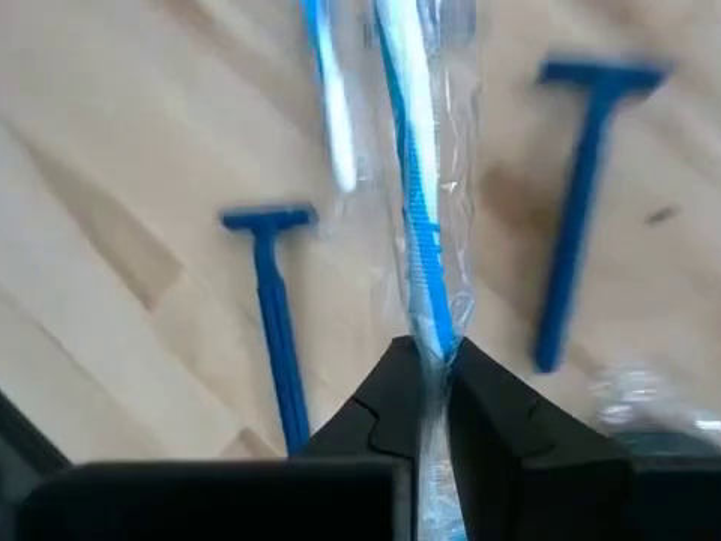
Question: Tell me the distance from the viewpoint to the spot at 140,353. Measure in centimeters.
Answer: Roughly 23.8cm

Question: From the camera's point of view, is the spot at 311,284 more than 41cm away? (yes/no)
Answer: No

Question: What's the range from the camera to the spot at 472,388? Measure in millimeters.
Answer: Roughly 77mm

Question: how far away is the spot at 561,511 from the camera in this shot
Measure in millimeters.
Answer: Roughly 46mm

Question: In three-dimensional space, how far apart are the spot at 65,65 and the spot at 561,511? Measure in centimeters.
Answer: Roughly 25.8cm

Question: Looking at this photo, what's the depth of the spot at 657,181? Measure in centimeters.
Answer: Roughly 16.4cm

